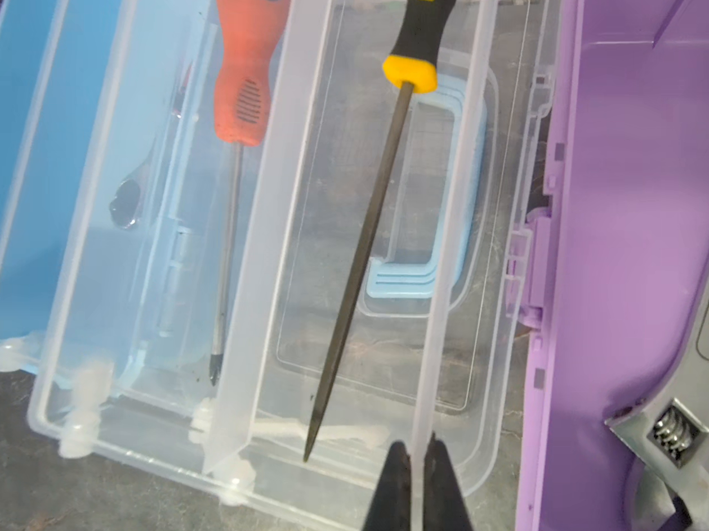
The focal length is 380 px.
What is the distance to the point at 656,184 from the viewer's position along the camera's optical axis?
0.569 feet

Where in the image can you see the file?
(371, 229)

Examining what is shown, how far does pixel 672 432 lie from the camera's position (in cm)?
16.5

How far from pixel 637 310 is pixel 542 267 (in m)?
0.087

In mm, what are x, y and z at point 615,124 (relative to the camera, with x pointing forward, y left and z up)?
(181, -139, 70)

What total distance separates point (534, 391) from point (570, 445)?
3.34 inches

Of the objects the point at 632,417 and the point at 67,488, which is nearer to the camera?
the point at 632,417

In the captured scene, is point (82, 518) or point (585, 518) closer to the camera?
point (585, 518)

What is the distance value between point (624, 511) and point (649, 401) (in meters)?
0.051

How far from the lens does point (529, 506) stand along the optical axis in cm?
12.6

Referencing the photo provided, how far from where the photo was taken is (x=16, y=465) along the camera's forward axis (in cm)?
32.0

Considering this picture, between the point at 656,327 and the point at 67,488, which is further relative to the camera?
the point at 67,488

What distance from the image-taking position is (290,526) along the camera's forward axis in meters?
0.237

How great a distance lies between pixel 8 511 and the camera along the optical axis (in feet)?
1.046

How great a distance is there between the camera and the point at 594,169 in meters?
0.184

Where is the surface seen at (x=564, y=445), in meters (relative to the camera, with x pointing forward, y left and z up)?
(0.183, -0.108, -0.086)

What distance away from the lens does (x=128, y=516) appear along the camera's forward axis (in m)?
0.280

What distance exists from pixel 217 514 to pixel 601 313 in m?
0.255
